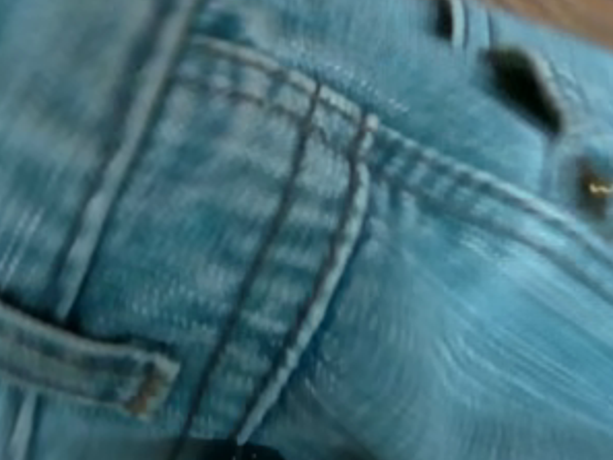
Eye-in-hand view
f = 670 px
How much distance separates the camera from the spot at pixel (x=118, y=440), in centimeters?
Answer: 16.3 centimeters
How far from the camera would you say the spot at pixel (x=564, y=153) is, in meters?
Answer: 0.191 meters
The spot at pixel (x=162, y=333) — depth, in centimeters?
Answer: 16.6 centimeters
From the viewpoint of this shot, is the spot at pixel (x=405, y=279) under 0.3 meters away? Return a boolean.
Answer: true
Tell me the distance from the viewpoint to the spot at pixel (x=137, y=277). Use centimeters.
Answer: 16.5 centimeters
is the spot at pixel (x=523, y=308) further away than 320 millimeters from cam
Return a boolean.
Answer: false
